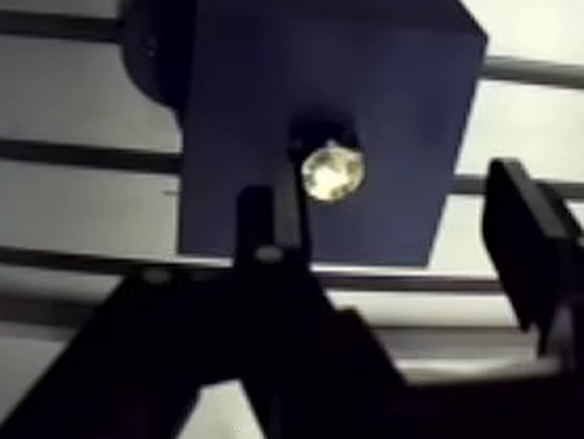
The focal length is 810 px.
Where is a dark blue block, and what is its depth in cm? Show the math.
Position in the image: (340, 41)
Opposite edges: (188, 94), (467, 117)
Apparent size = √((467 - 188)² + (117 - 94)²) = 280 px
Physical size ≈ 7.3 cm
Depth = focal length · physical size / apparent size = 810 · 7.3 / 280 = 21.1 cm
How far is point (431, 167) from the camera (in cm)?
21.4
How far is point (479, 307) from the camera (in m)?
0.336
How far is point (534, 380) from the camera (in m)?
0.106
